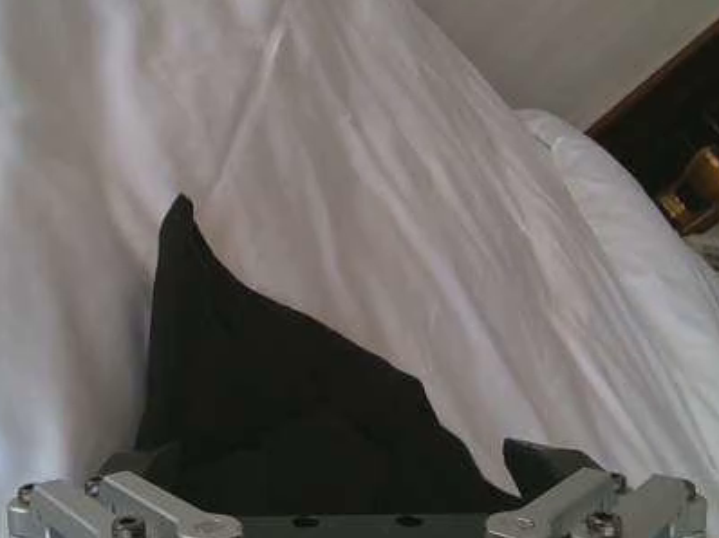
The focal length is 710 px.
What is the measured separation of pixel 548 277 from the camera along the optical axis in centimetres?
78.5

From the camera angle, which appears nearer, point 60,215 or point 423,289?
point 60,215

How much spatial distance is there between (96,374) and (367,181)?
13.78 inches

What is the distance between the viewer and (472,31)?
343.4 cm

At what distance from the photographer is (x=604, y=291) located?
0.882 m

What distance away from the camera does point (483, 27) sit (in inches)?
134.85

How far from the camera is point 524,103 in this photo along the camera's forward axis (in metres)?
3.621

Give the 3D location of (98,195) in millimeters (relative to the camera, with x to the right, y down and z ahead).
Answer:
(-115, -32, 306)

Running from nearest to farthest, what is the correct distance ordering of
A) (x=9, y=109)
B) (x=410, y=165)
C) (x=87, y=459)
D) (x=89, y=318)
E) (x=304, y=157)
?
(x=87, y=459) < (x=89, y=318) < (x=9, y=109) < (x=304, y=157) < (x=410, y=165)

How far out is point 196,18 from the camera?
50.3 centimetres

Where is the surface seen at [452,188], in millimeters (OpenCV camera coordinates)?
(88, -77, 699)

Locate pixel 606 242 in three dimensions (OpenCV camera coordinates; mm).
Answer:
(404, -42, 1210)

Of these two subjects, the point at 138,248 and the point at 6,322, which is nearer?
the point at 6,322

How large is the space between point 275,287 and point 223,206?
5.1 centimetres

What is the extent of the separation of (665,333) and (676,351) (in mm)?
37

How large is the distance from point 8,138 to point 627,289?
98.6cm

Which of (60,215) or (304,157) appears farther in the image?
(304,157)

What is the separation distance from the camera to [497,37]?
11.332ft

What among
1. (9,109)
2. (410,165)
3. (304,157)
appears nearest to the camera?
(9,109)

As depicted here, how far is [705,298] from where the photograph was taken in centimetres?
111.2

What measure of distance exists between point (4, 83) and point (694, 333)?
0.951m

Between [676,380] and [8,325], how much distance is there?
34.07 inches

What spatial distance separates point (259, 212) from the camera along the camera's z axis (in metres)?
0.395
